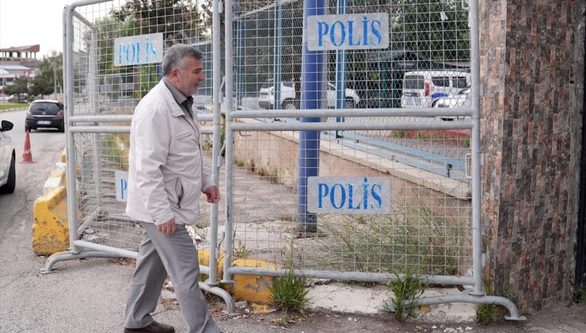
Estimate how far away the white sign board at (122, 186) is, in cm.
587.9
